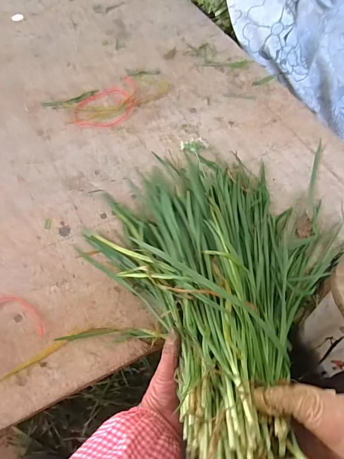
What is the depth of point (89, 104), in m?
0.663
